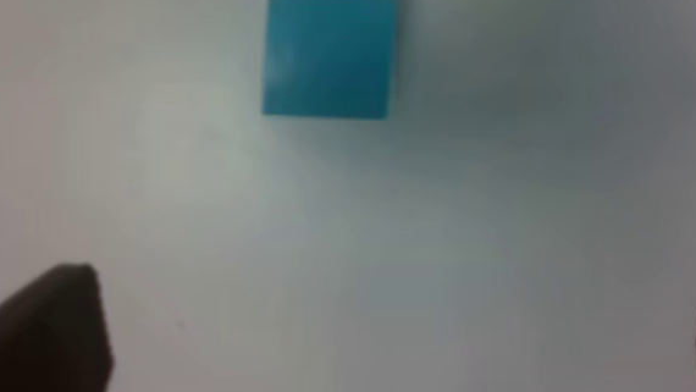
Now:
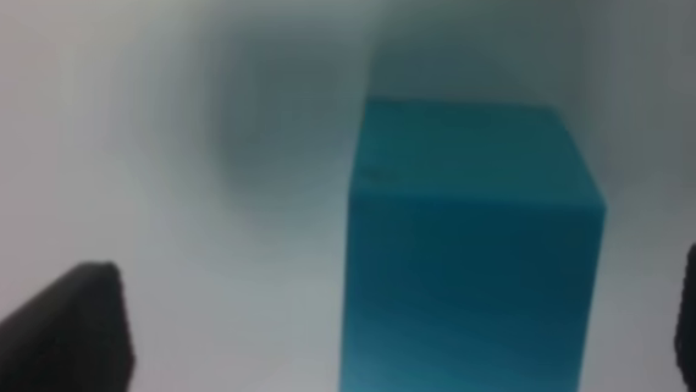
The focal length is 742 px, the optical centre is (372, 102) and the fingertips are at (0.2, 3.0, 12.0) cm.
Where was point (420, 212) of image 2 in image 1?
[307, 7]
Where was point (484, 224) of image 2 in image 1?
[338, 13]
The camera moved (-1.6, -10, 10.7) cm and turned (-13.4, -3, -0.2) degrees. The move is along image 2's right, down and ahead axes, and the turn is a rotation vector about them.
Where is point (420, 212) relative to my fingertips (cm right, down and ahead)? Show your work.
In image 1: (307, 7)
Lens distortion: small
With the camera's turn undone = (307, 7) rotated by (13.4, 3, 0.2) degrees = (344, -178)
Parallax in y = -178 - 212 = -390 px
Pixels from centre = -178 - 102 = -280 px
Depth = (focal length * move down - pixels from centre * move ahead) / parallax = (742 * (-10) - (-280) * 10.7) / (-390) = (-7420 - (-2996)) / (-390) = -4424 / (-390) = 11.3 cm
Right of the camera = (x - centre x) * depth / focal length = (420 - 372) * 11.3 / 742 = 0.7 cm
Down from the camera = (y - centre y) * depth / focal length = (212 - 102) * 11.3 / 742 = 1.7 cm
Offset = (right, down, depth) - fingertips = (0.7, 1.7, 11.3) - (0.2, 3.0, 12.0) = (0.5, -1.3, -0.7) cm
Would closing now pinch that exact spot? maybe
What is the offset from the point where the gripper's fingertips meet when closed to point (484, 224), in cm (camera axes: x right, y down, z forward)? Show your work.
In image 1: (338, 13)
Lens distortion: small
With the camera's turn undone = (338, 13) rotated by (13.4, 3, 0.2) degrees = (377, -171)
Parallax in y = -171 - 224 = -395 px
Pixels from centre = -171 - 102 = -273 px
Depth = (focal length * move down - pixels from centre * move ahead) / parallax = (742 * (-10) - (-273) * 10.7) / (-395) = (-7420 - (-2921.1)) / (-395) = -4498.9 / (-395) = 11.4 cm
Right of the camera = (x - centre x) * depth / focal length = (484 - 372) * 11.4 / 742 = 1.7 cm
Down from the camera = (y - centre y) * depth / focal length = (224 - 102) * 11.4 / 742 = 1.9 cm
Offset = (right, down, depth) - fingertips = (1.7, 1.9, 11.4) - (0.2, 3.0, 12.0) = (1.5, -1.1, -0.6) cm
Would closing now pinch that exact spot? maybe
